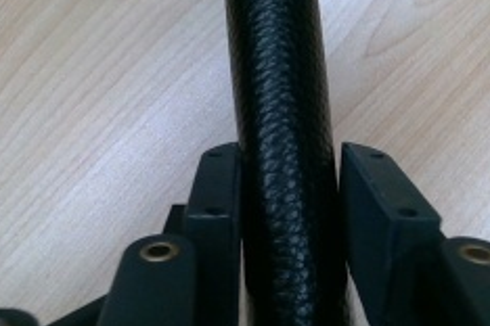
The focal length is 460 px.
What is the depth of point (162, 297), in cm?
6.3
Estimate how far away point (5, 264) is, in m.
0.18
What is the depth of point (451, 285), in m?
0.07
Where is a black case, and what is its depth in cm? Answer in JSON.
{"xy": [279, 113], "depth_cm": 9.7}
